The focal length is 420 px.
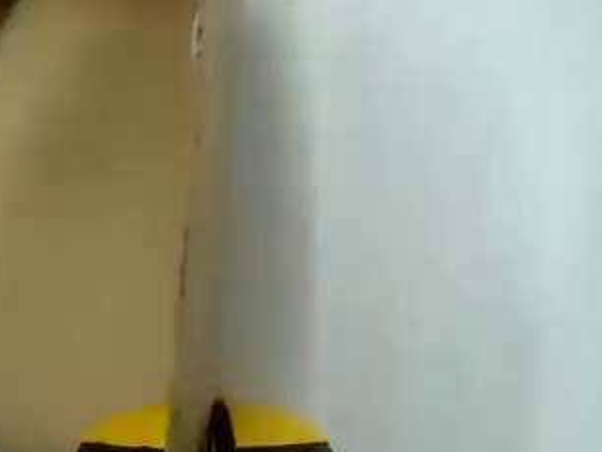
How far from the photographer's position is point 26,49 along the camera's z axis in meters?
0.16

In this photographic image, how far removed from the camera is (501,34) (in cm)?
19.5

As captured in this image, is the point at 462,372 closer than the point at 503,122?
Yes

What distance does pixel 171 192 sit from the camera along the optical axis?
0.476 ft

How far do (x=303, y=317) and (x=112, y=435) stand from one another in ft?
0.24

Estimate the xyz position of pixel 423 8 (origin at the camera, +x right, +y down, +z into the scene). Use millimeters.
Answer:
(72, -114, 195)

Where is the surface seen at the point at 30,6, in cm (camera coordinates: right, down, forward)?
(-13.9, -12.3, 16.6)

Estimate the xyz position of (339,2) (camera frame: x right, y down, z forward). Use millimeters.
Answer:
(25, -112, 190)

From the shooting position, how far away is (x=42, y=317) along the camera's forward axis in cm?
12.4

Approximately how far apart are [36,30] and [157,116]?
93 millimetres

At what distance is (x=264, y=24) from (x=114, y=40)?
0.235 ft

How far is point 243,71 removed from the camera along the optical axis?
0.17 m

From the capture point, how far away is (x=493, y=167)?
0.540 ft

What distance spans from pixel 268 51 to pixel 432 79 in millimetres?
77

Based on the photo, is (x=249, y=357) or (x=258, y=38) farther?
(x=258, y=38)

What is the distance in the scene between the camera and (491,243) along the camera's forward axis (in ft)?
0.50

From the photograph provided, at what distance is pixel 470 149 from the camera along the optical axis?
0.545 feet

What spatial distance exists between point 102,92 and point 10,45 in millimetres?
70

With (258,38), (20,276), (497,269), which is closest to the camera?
(20,276)

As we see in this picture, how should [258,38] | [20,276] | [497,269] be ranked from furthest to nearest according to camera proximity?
[258,38] → [497,269] → [20,276]

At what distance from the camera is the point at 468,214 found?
156 millimetres

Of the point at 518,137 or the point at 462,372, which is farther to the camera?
the point at 518,137

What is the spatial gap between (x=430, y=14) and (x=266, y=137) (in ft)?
0.40
